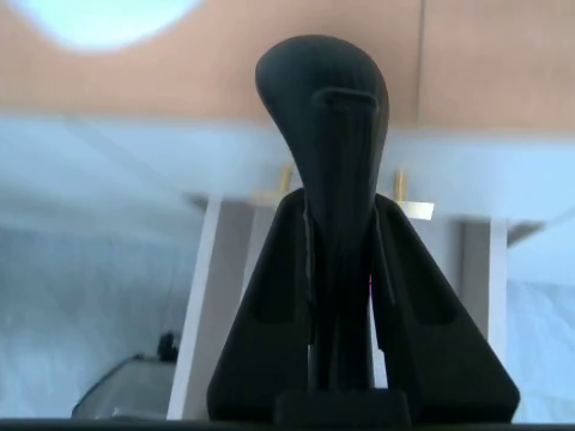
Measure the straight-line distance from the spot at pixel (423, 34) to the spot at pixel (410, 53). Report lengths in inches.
0.6 inches
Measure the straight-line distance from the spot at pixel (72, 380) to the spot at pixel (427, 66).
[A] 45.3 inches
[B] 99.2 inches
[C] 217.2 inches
[A] 45.3 inches
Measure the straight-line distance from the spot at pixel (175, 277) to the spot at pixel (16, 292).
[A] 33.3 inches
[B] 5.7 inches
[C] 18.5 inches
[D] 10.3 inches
[C] 18.5 inches
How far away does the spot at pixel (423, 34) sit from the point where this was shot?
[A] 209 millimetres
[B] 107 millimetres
[A] 209 millimetres
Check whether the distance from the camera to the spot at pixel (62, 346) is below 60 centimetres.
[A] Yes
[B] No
[B] No
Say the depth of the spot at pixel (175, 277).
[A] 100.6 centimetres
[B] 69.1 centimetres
[A] 100.6 centimetres
